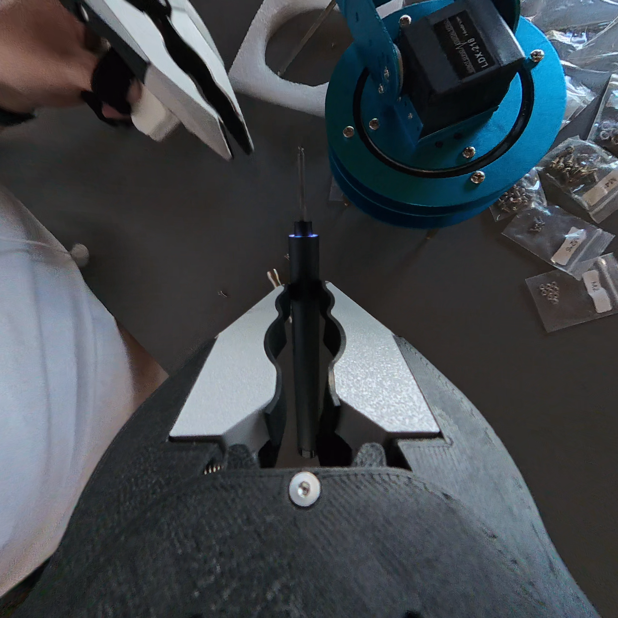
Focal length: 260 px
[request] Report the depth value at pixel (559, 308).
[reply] 7.4 inches
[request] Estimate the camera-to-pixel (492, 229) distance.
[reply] 7.8 inches
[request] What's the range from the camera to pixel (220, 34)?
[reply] 9.9 inches
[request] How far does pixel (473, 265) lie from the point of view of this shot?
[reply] 7.8 inches
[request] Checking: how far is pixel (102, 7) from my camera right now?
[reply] 5.8 inches
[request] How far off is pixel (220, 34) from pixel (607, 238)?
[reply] 14.8 inches
